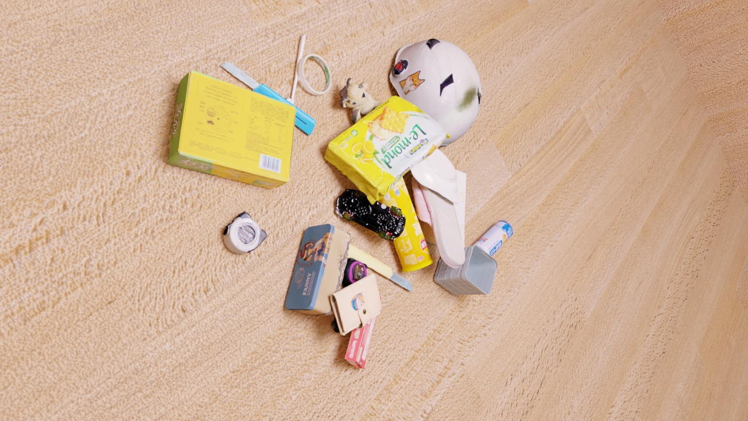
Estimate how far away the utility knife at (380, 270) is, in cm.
114.8
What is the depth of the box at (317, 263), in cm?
101.5
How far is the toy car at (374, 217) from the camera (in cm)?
112.5
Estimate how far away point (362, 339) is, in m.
1.06
